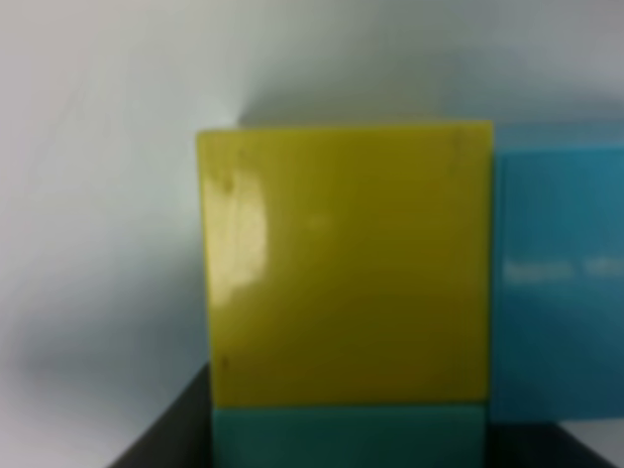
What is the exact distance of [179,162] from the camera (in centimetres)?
12.0

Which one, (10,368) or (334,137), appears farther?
(10,368)

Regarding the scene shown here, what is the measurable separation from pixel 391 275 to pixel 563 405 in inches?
1.33

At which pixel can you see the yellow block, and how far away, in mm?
[344,264], 87 mm

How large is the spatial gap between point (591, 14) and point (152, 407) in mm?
106

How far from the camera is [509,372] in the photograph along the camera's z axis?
0.299ft

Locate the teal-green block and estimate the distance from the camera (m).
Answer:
(349, 440), 0.095 m

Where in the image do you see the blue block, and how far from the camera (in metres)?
[566,284], 0.087 metres

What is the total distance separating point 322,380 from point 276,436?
12mm

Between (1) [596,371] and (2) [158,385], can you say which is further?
(2) [158,385]

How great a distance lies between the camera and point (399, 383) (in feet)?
0.302

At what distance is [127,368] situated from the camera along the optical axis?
0.421 feet

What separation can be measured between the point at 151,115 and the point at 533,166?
0.072 m

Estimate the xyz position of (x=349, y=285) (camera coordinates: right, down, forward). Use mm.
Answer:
(5, 7, 88)

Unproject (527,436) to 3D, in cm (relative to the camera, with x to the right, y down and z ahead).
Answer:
(3.3, 3.1, 9.5)

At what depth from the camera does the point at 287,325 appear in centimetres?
9.0

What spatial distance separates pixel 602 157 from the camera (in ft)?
0.271

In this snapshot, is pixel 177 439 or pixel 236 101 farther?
pixel 236 101

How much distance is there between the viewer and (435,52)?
11.4 centimetres

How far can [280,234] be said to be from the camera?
0.283 ft
